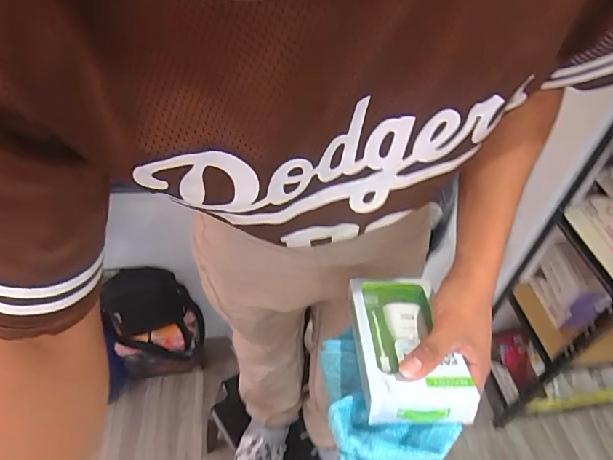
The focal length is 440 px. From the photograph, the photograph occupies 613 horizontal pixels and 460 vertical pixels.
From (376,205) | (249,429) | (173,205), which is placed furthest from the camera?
(173,205)

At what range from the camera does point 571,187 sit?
3.655ft

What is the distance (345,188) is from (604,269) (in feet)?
3.320

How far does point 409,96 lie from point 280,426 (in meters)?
1.031

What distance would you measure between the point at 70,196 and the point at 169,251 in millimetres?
1056

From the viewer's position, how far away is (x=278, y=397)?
3.338ft

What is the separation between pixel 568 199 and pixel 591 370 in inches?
26.66

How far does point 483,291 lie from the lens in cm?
41.8

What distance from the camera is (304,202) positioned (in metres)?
0.335

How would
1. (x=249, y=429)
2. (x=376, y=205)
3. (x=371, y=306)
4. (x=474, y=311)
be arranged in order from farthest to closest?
1. (x=249, y=429)
2. (x=371, y=306)
3. (x=474, y=311)
4. (x=376, y=205)

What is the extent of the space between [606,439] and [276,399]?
1261mm

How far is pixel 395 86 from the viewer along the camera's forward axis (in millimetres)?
263

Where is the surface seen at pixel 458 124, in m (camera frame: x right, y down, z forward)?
(0.099, -0.069, 0.289)

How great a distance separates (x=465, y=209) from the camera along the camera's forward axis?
454mm

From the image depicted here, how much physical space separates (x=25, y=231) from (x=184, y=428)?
55.99 inches

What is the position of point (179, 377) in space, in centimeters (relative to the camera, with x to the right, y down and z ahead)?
(-45.9, 53.1, 159.4)

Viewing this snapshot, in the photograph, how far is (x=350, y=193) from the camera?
0.341 metres

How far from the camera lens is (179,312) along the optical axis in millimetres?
1401

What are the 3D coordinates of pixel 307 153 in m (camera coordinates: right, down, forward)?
(0.001, -0.049, 0.284)

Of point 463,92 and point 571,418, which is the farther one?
point 571,418

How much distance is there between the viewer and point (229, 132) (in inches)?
10.03

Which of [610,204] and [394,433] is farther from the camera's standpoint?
[610,204]
